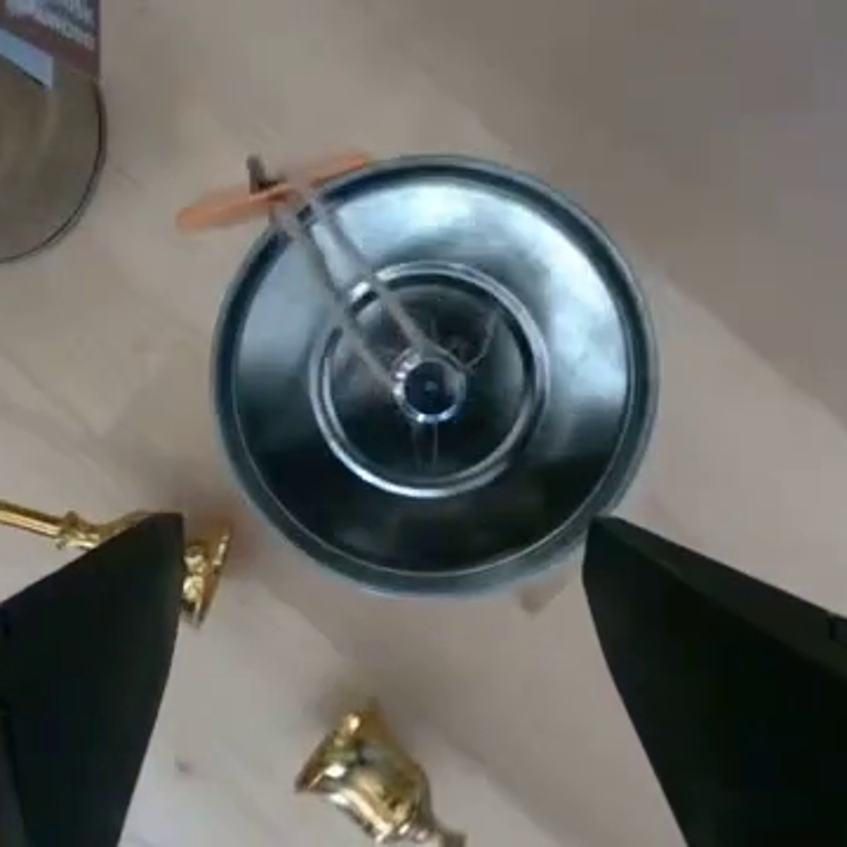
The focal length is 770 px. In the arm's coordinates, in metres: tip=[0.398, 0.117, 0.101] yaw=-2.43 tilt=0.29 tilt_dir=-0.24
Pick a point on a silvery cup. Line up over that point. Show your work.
Silvery cup: at (431, 363)
Spot straight below the gripper: (406, 509)
Gap right in the image ≈ 0.004 m
Gap up in the image ≈ 0.026 m
Image right, in the arm's axes = (cos(yaw), sin(yaw)) = (cos(-2.43), sin(-2.43)) = (-0.757, -0.653)
Image up, in the arm's axes = (-sin(yaw), cos(yaw)) = (0.653, -0.757)
Move = gap right * image right + gap up * image up = 0.004 * (-0.757, -0.653) + 0.026 * (0.653, -0.757) = (0.014, -0.022) m
Goal = tip + move = (0.398, 0.117) + (0.014, -0.022) = (0.412, 0.095) m
Length of the move = sqrt(0.014^2 + (-0.022)^2) = 0.026 m
Lined up to begin with (within 0.02 m)? 0.026 >= 0.02, so no
